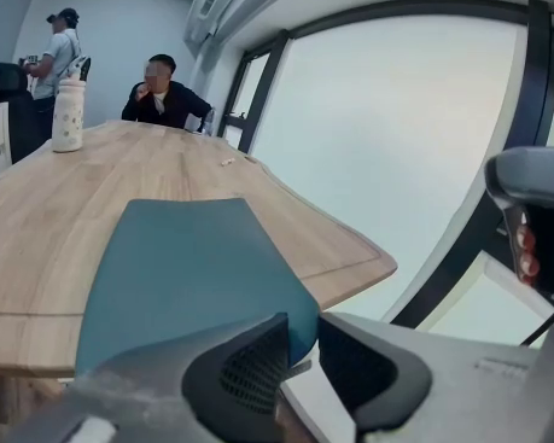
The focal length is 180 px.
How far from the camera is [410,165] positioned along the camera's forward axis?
54.4 cm

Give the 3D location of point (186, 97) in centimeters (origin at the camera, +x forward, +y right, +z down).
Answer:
(113.5, -68.5, -90.6)

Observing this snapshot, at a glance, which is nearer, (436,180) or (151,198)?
(151,198)

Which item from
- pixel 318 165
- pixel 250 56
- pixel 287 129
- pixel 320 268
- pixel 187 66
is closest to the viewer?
pixel 320 268

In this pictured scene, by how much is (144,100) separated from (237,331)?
5.163 feet

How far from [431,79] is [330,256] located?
30.83 inches

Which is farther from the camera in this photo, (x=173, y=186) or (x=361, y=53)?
(x=361, y=53)

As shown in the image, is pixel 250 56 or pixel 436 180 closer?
pixel 436 180

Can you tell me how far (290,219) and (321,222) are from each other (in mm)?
79

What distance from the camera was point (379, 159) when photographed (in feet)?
2.13

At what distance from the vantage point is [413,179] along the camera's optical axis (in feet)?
1.77

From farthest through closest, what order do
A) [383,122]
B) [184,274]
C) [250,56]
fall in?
[250,56] > [383,122] > [184,274]

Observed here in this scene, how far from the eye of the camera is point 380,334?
68 millimetres

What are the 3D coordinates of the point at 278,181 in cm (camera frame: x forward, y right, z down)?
(57.9, 0.3, -12.8)

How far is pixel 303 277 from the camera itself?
0.676 ft

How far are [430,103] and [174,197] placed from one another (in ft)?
2.73

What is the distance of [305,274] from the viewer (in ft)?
0.69

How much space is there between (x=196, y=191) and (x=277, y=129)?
45.52 inches

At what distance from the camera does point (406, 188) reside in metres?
0.56

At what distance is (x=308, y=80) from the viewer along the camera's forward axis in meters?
1.00

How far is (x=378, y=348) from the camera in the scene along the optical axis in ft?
0.19

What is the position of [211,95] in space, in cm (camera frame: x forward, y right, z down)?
(186.5, -79.8, -147.0)

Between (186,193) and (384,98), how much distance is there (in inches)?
32.62
